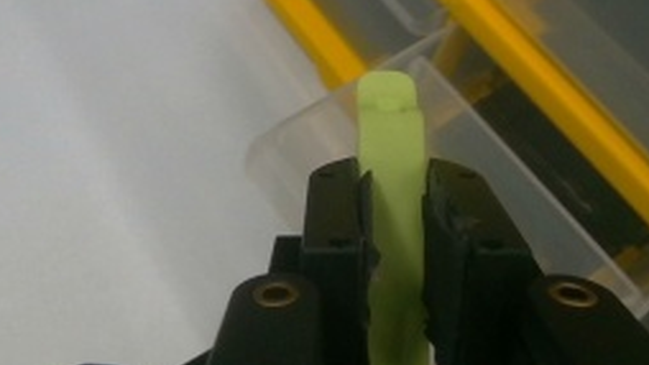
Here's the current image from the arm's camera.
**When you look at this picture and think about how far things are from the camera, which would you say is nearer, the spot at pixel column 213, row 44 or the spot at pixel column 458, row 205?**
the spot at pixel column 458, row 205

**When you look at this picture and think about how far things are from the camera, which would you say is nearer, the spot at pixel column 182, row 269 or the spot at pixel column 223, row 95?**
the spot at pixel column 182, row 269

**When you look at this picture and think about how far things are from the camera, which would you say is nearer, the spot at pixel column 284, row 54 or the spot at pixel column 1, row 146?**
the spot at pixel column 1, row 146

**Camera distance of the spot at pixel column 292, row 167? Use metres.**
0.180 m

